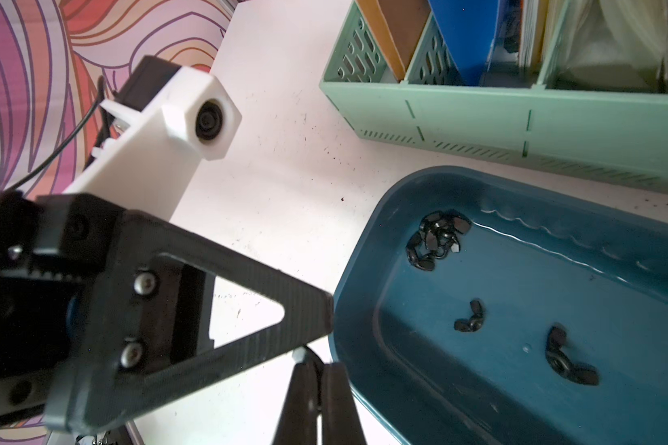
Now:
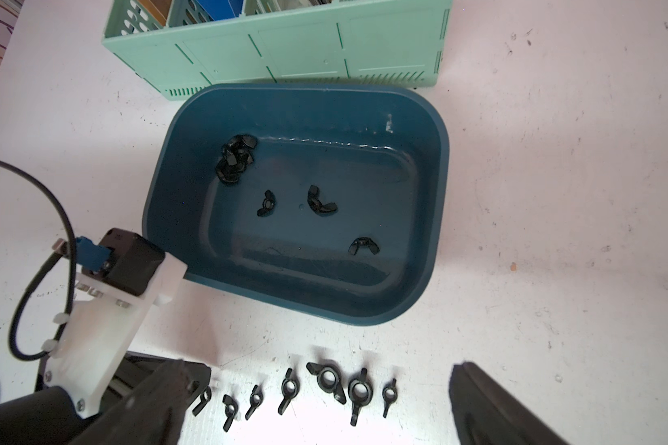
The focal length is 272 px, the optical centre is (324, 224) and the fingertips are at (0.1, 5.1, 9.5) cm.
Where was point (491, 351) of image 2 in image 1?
out of view
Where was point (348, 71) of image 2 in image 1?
out of view
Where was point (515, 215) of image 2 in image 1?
out of view
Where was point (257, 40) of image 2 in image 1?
[540, 116]
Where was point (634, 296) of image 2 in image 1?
out of view
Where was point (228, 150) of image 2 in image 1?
[428, 227]
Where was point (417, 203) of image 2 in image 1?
out of view
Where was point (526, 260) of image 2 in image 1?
out of view
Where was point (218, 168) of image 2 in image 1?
[409, 244]
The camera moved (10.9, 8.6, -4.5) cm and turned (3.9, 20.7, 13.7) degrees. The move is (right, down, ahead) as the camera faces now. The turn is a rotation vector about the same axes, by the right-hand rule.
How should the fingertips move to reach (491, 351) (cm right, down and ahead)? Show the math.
Match in image 1: out of view, so can't triangulate
Depth by eye ~ 21.2 cm
Right of the camera ~ 13.1 cm
Down from the camera ~ 9.3 cm
From the fingertips = (right, down, depth) - fingertips = (13.1, 9.3, 21.2) - (0.1, 5.1, 9.5) = (13.0, 4.2, 11.7) cm
Would closing now pinch that exact spot? no
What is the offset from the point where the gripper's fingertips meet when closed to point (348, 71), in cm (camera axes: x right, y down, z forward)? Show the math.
Match in image 1: out of view, so can't triangulate
Depth by eye ~ 26.9 cm
Right of the camera ~ 2.4 cm
Down from the camera ~ -14.1 cm
From the fingertips = (right, down, depth) - fingertips = (2.4, -14.1, 26.9) - (0.1, 5.1, 9.5) = (2.3, -19.2, 17.4) cm
Would closing now pinch that exact spot? no
